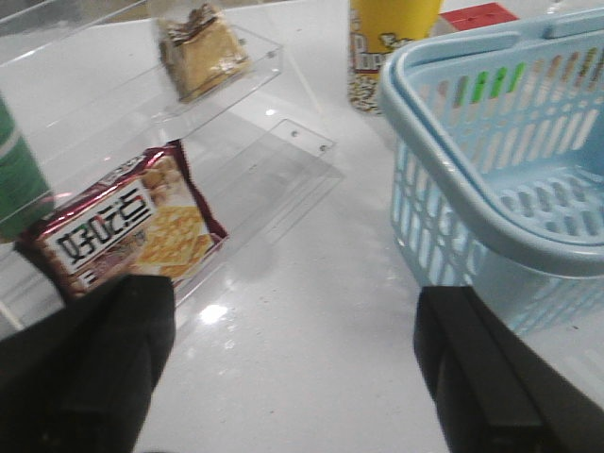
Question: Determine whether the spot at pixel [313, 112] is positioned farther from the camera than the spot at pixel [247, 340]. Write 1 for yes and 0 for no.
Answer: 1

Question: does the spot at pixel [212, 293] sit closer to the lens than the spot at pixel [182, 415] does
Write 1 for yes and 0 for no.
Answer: 0

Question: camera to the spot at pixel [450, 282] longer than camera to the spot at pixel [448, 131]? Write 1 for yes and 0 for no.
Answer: 0

